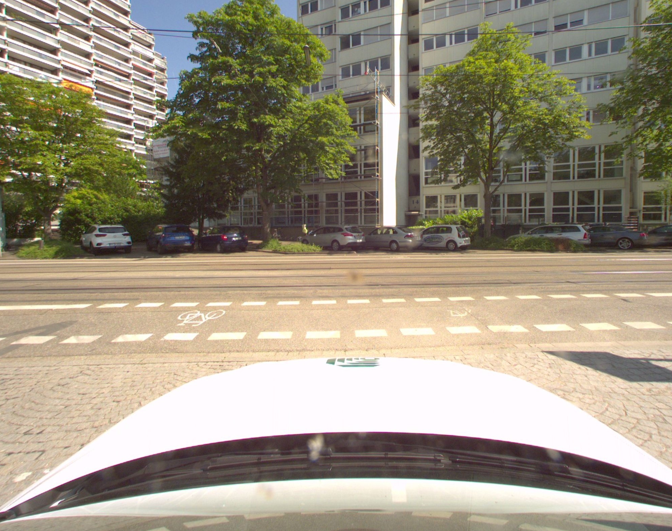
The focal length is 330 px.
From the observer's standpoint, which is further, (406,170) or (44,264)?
(406,170)

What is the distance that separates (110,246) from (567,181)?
111ft

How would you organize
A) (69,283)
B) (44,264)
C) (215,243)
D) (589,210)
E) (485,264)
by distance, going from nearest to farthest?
(69,283), (485,264), (44,264), (215,243), (589,210)

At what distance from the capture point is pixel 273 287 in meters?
8.24

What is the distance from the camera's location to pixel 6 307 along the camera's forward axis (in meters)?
6.94

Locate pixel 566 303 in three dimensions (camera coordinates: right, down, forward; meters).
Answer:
(4.37, 0.71, 6.12)

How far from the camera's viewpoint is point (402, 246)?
58.6 ft

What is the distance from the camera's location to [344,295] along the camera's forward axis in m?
7.29

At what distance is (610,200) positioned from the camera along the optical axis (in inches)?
1147

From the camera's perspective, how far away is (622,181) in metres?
25.2

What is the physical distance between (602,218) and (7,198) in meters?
46.0

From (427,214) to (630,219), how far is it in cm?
1606

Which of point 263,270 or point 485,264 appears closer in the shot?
point 263,270

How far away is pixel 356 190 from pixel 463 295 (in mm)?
20903

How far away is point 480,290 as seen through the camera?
739cm

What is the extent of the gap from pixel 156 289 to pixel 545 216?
30.8m

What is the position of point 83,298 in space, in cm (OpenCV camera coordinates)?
(-555, 69, 753)

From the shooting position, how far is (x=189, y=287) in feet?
27.6

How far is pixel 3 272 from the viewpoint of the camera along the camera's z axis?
462 inches

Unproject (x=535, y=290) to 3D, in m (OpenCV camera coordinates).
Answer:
(4.52, 0.54, 7.31)

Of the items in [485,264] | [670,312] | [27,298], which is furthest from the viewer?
[485,264]

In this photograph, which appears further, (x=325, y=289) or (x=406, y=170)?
(x=406, y=170)

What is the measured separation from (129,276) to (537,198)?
1217 inches
